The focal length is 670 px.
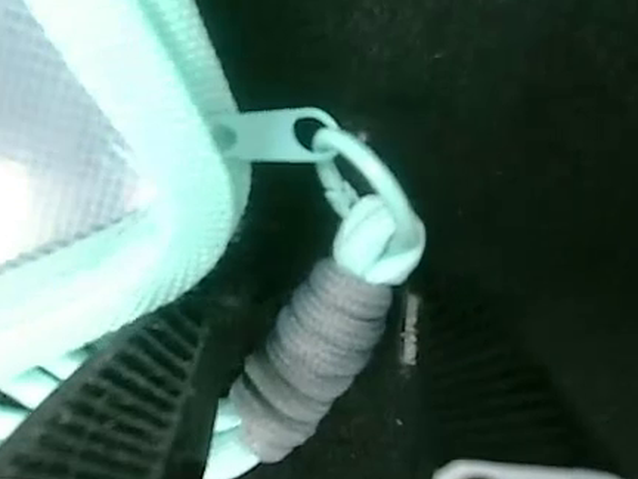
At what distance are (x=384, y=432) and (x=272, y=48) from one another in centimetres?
8.3

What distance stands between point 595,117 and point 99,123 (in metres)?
0.082

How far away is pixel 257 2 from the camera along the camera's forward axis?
10.6 cm

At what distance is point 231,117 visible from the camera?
0.103 meters

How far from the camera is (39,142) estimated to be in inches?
4.31

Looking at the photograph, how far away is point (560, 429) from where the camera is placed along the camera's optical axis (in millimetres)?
90

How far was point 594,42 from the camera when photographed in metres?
0.107

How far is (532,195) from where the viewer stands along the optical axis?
4.72 inches

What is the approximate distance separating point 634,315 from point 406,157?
0.054 metres

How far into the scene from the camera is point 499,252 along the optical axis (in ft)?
0.411

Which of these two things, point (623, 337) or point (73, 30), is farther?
point (623, 337)

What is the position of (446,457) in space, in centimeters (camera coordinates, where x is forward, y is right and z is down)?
(8.7, 1.6, 2.7)

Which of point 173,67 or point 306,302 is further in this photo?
point 306,302

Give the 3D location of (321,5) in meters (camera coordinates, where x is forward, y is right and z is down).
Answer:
(0.106, 0.000, -0.038)

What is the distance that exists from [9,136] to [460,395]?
0.082 m

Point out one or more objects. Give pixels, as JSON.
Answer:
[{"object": "grey-wrapped zipper cord", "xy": [285, 393]}]

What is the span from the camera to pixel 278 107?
0.374 ft
